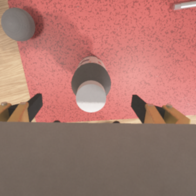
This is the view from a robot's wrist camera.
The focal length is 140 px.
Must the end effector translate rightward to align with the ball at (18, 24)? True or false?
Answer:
false
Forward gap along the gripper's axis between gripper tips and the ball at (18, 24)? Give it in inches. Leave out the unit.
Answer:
4
